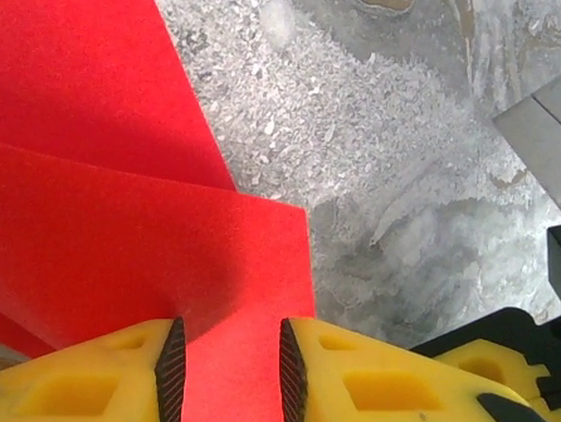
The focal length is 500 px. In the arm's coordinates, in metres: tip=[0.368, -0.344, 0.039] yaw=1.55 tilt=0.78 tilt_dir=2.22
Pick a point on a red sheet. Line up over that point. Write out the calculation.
Red sheet: at (69, 184)
Spot straight below the gripper: (196, 328)
Error right in the picture ~ -0.027 m
Error up in the picture ~ 0.030 m
Picture right, in the arm's axes = (cos(yaw), sin(yaw)) = (cos(1.55), sin(1.55)) = (0.021, 1.000)
Picture up, in the arm's axes = (-sin(yaw), cos(yaw)) = (-1.000, 0.021)
Move = error right * picture right + error up * picture up = -0.027 * (0.021, 1.000) + 0.030 * (-1.000, 0.021) = (-0.031, -0.026) m
Goal = tip + move = (0.368, -0.344) + (-0.031, -0.026) = (0.337, -0.370) m
Distance to move = sqrt((-0.031)**2 + (-0.026)**2) = 0.040 m
Lined up already (within 0.02 m)? 0.040 >= 0.02, so no
